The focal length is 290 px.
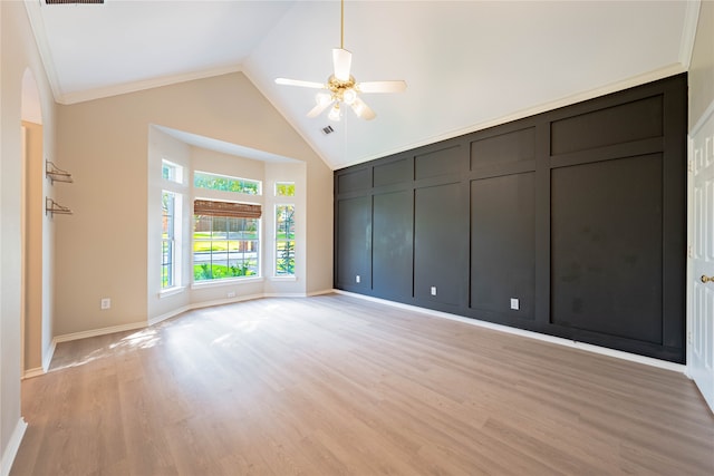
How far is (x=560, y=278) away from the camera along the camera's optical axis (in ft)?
11.3

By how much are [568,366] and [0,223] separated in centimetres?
433

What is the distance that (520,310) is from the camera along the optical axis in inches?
147

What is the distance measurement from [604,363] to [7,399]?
15.0ft

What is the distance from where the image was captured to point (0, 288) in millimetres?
1544

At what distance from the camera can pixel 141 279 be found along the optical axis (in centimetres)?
400

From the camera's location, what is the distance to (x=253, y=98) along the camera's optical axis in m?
5.18

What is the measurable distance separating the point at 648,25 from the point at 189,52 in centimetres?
495

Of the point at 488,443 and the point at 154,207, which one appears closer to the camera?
the point at 488,443

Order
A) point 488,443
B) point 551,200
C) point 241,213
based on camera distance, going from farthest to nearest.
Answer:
point 241,213, point 551,200, point 488,443

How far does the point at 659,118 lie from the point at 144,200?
239 inches

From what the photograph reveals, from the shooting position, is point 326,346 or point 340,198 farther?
point 340,198

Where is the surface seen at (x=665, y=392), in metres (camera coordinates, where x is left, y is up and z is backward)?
(-2.47, -1.24, -2.31)

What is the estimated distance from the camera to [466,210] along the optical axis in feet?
14.0

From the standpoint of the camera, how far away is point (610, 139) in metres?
3.12

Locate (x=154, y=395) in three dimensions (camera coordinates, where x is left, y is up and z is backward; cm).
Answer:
(160, -124, -228)

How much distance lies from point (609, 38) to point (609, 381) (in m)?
3.15

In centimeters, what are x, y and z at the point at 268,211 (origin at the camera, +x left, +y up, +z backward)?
(183, 55, -598)

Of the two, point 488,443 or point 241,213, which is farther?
point 241,213

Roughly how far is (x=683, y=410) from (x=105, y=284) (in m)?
5.87

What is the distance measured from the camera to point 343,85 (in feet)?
9.27

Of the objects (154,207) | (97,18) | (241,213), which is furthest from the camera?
(241,213)

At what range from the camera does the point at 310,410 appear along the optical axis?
82.1 inches
